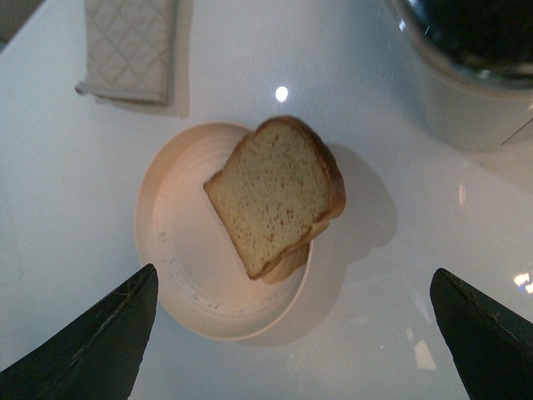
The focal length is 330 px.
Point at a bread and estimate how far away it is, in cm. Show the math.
Location: (275, 192)
Opposite edges: (238, 142), (310, 243)
Size in the image = √((310 − 238)² + (243 − 142)²) = 124 px
True size ≈ 11.2 cm
Depth = focal length × true size / size in the image = 330 × 11.2 / 124 = 29.8 cm
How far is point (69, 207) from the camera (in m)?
0.514
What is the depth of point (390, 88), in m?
0.294
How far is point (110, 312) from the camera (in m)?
0.077
